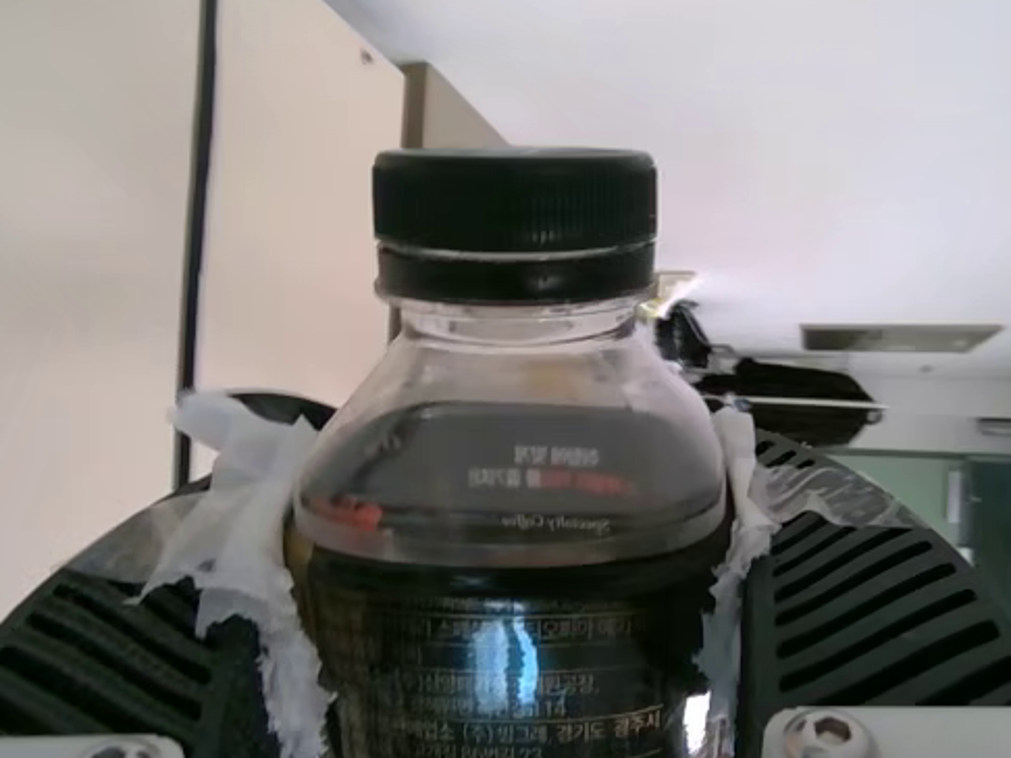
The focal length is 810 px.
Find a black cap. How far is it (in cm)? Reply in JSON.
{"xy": [510, 223], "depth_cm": 9.4}
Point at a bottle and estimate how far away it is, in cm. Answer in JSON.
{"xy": [506, 534], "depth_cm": 8.9}
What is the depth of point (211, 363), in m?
0.669
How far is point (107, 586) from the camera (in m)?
0.089
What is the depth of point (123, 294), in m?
0.581
